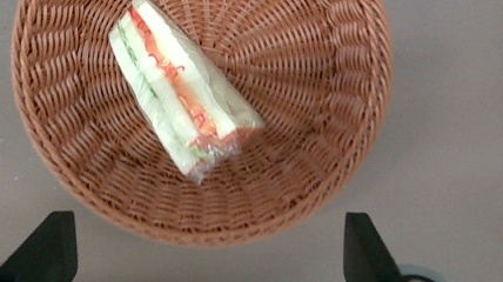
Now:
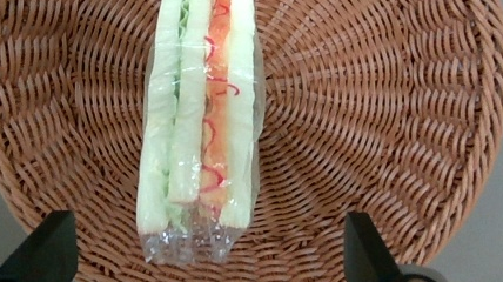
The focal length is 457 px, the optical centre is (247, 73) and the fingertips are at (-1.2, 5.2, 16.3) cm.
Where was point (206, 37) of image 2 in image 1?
[148, 54]
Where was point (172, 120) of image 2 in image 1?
[161, 109]
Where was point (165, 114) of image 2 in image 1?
[155, 108]
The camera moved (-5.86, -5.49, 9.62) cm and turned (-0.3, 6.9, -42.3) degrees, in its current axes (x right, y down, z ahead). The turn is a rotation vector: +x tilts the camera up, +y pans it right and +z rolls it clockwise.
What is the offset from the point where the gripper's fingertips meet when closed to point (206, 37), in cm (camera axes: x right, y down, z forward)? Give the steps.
Match in image 1: (148, 54)
Lens distortion: small
Corrected for the turn = (148, 54) rotated by (0.3, -6.9, 42.3) degrees = (135, -32)
Shift in x = 135 - 206 = -71 px
Pixels from centre = 135 - 247 = -112 px
Depth = (focal length · move right - pixels from centre · move ahead) / shift = (457 · (-5.86) - (-112) · 9.62) / (-71) = (-2678.02 - (-1077.44)) / (-71) = -1600.58 / (-71) = 22.5 cm
Right of the camera = (x - centre x) · depth / focal length = (206 - 247) · 22.5 / 457 = -2.0 cm
Down from the camera = (y - centre y) · depth / focal length = (37 - 73) · 22.5 / 457 = -1.8 cm
Offset = (right, down, depth) - fingertips = (-2.0, -1.8, 22.5) - (-1.2, 5.2, 16.3) = (-0.8, -7.0, 6.2) cm
If I closed now, would that point be between the fingertips? no
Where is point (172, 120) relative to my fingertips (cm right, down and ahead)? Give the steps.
Match in image 1: (161, 109)
Lens distortion: small
Corrected for the turn = (161, 109) rotated by (0.3, -6.9, 42.3) degrees = (106, 19)
Shift in y = 19 - 120 = -101 px
Pixels from centre = 19 - 73 = -54 px
Depth = (focal length · move down - pixels from centre · move ahead) / shift = (457 · (-5.49) - (-54) · 9.62) / (-101) = (-2508.93 - (-519.48)) / (-101) = -1989.45 / (-101) = 19.7 cm
Right of the camera = (x - centre x) · depth / focal length = (172 - 247) · 19.7 / 457 = -3.2 cm
Down from the camera = (y - centre y) · depth / focal length = (120 - 73) · 19.7 / 457 = 2.0 cm
Offset = (right, down, depth) - fingertips = (-3.2, 2.0, 19.7) - (-1.2, 5.2, 16.3) = (-2.0, -3.2, 3.4) cm
If I closed now, would that point be between the fingertips? no
